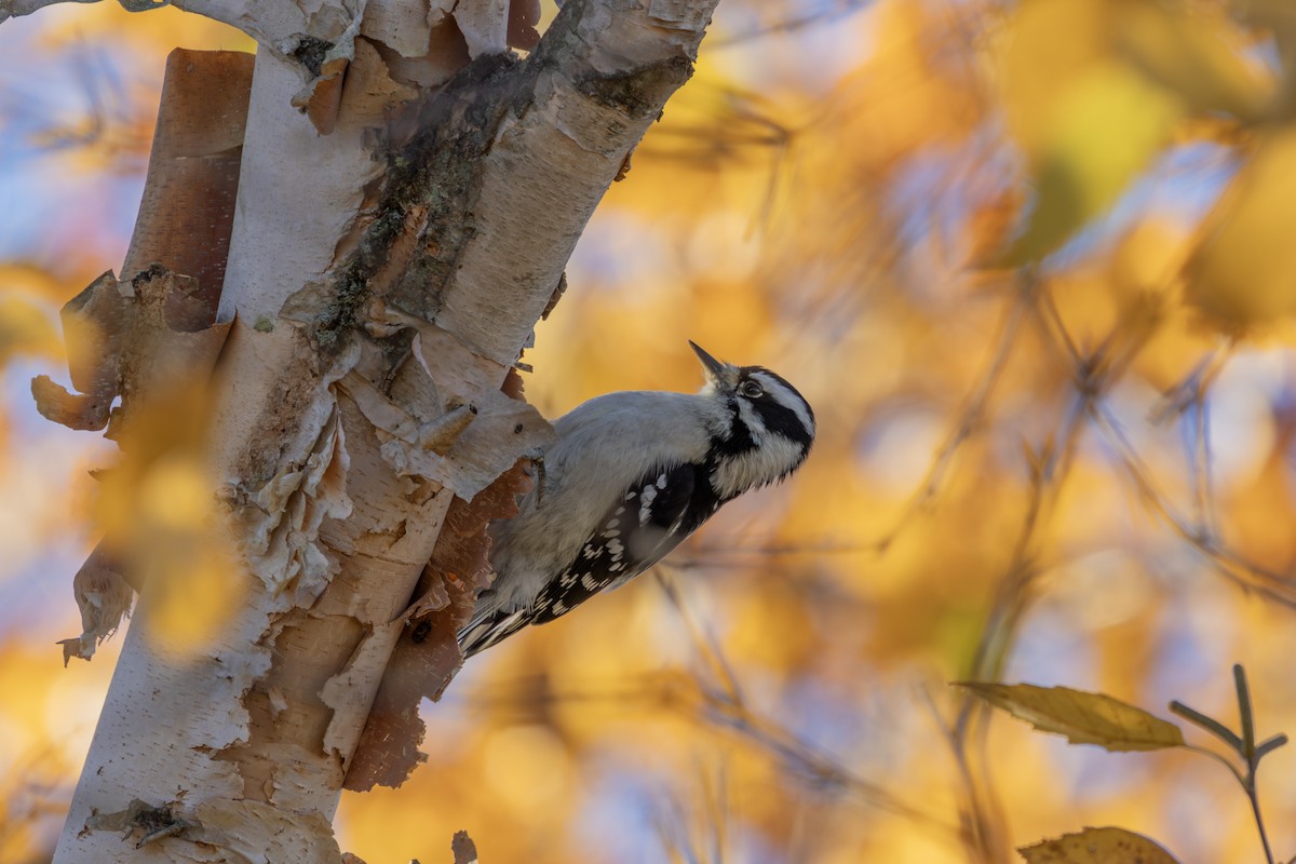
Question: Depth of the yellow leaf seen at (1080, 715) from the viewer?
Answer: The picture puts the yellow leaf seen at (1080, 715) at a depth of 46.5 centimetres.

